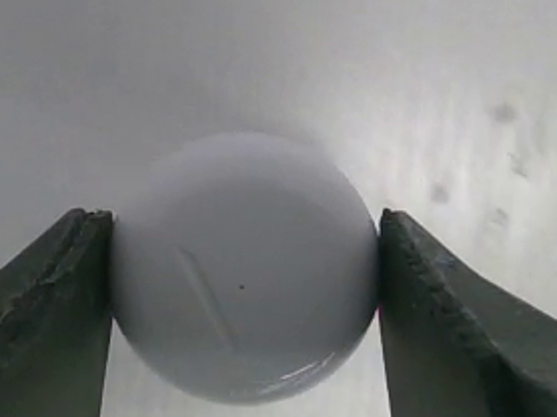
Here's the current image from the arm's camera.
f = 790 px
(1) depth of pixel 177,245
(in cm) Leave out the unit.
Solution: 13.2
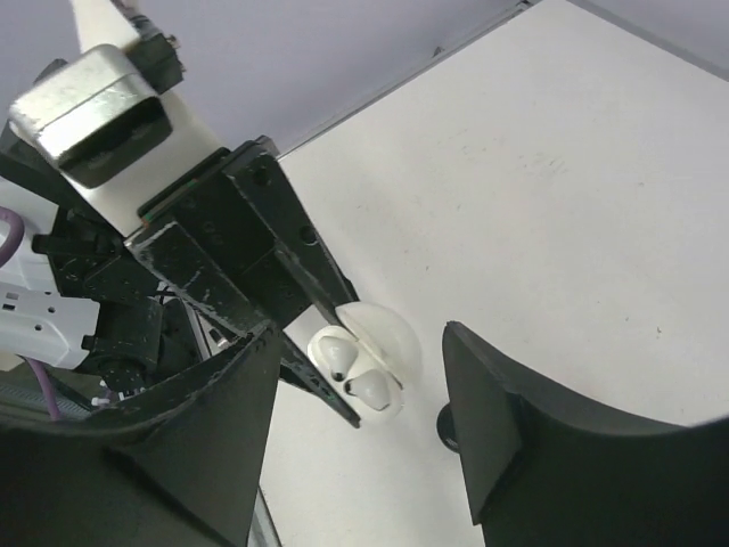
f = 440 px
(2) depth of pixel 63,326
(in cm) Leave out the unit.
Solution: 38.0
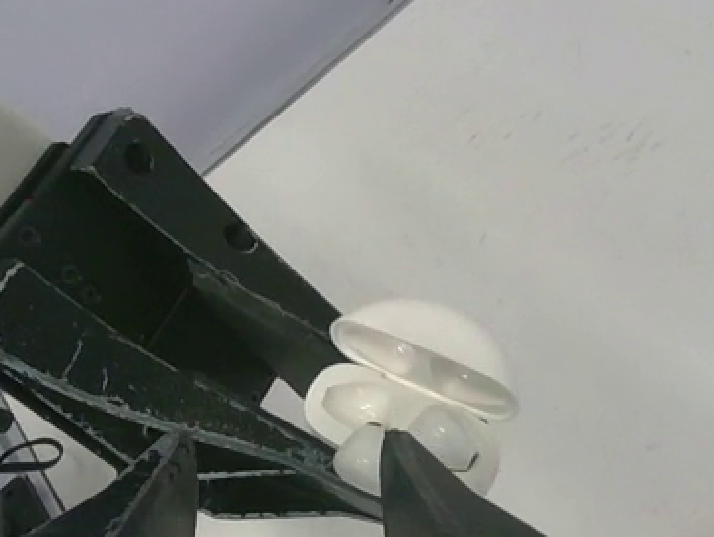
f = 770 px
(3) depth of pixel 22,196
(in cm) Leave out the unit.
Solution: 19.0
